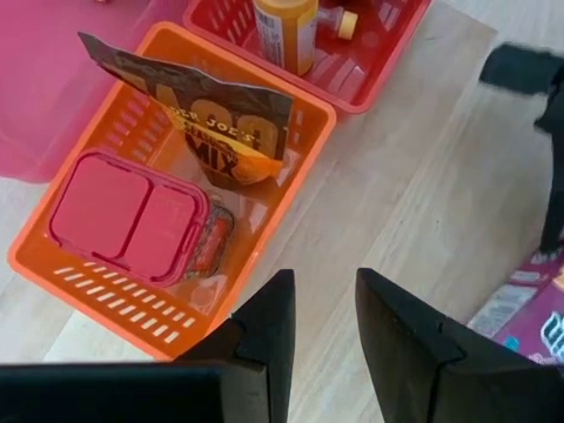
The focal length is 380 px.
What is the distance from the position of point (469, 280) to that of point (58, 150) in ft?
0.921

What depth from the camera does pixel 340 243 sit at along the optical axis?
242mm

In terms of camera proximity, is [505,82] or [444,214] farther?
[444,214]

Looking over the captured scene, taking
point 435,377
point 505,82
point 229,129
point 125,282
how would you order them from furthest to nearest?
point 125,282 → point 505,82 → point 229,129 → point 435,377

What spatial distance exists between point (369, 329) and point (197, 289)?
169mm

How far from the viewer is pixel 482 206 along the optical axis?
0.242 m

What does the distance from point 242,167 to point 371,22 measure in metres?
0.146

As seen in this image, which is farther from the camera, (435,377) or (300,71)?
(300,71)

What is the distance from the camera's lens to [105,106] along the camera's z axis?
0.198 metres

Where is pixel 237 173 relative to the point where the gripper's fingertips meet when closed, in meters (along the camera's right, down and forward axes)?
(-0.036, -0.041, 0.100)

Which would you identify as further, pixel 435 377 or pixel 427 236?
pixel 427 236

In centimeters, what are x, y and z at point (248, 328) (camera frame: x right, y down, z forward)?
(-0.6, 2.1, 7.0)

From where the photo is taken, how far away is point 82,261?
224 mm

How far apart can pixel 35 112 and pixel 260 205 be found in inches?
6.64

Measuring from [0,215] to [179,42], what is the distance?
17.0 cm

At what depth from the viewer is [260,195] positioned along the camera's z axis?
247mm

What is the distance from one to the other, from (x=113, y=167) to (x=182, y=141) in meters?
0.093

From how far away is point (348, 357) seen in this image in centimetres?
23.3

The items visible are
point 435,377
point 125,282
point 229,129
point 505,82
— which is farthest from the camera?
point 125,282

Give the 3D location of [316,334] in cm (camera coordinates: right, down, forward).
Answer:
(2.2, 7.6, 23.5)

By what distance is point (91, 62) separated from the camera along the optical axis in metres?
0.266

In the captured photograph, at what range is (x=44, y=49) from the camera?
26.8 centimetres

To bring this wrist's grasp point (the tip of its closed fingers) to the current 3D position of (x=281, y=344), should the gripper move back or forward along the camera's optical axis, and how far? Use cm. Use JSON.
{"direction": "back", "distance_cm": 3.8}

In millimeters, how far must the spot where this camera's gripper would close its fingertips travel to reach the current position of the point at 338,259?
134

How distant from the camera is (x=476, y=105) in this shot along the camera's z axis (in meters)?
0.250

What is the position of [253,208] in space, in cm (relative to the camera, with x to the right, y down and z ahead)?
(-1.8, -0.2, 24.6)

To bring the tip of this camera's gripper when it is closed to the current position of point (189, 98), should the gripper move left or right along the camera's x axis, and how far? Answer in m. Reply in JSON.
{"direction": "left", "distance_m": 0.046}
